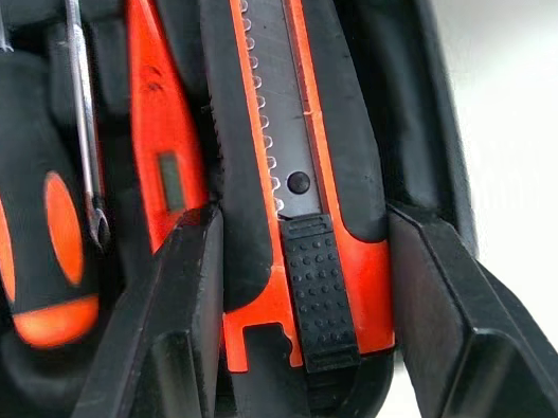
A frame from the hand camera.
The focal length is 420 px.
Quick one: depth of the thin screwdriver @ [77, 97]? 117mm
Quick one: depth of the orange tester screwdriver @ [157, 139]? 110mm
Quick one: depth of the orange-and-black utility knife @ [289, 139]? 101mm
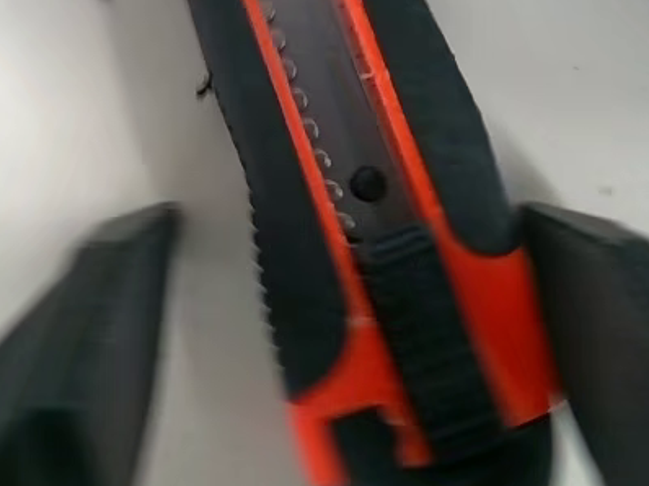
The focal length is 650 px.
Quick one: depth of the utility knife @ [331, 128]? 87mm
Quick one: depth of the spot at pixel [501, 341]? 86mm
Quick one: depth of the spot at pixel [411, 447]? 87mm
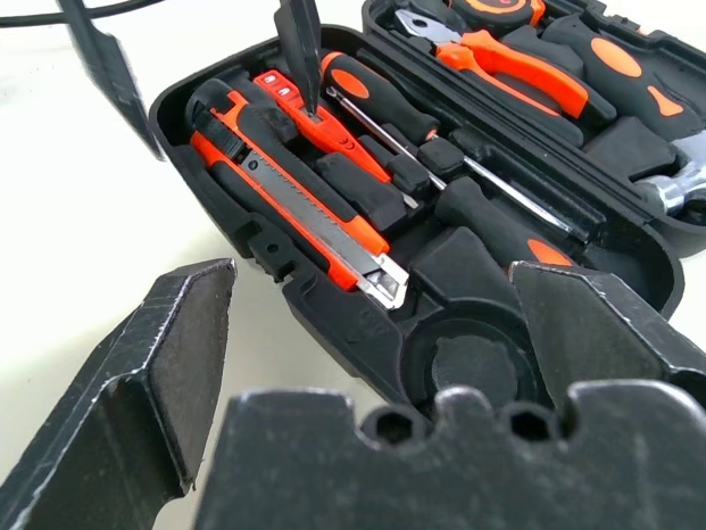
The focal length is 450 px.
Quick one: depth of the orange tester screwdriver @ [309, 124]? 235mm
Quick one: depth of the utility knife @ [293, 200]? 207mm
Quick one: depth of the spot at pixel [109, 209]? 229mm
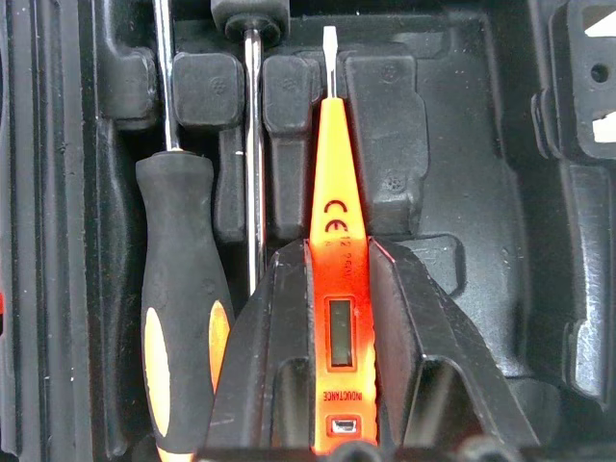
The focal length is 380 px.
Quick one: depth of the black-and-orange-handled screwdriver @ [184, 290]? 94mm
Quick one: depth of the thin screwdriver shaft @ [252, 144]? 101mm
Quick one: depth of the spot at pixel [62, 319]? 89mm
